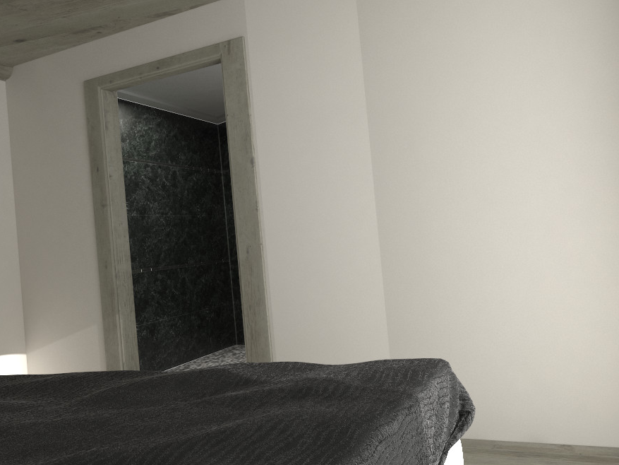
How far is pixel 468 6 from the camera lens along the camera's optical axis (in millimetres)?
3279

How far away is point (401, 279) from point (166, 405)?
6.81 ft

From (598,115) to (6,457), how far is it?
2.76 m

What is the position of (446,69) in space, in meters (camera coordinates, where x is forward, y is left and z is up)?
(3.37, -0.76, 0.91)

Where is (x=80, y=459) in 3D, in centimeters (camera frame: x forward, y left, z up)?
(125, 42, -42)

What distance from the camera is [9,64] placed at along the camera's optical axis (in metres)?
5.26

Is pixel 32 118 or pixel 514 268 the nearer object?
pixel 514 268

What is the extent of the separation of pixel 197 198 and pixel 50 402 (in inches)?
225

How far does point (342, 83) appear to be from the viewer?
373cm

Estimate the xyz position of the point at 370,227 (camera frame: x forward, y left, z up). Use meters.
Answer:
(3.67, -0.36, 0.03)

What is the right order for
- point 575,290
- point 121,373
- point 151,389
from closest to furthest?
point 151,389 → point 121,373 → point 575,290

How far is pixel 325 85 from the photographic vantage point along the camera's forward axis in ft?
12.4

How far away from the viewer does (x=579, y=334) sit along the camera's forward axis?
3007 mm

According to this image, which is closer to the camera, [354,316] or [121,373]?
[121,373]

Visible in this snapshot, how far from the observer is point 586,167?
116 inches

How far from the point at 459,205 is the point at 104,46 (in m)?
2.92

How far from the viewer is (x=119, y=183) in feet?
15.8

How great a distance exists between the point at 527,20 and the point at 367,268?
167cm

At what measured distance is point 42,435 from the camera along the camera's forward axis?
153 centimetres

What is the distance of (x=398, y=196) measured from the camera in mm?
3566

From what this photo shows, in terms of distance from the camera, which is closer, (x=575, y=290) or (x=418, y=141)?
(x=575, y=290)

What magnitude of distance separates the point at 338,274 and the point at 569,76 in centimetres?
174

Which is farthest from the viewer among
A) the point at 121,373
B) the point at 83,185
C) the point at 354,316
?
the point at 83,185
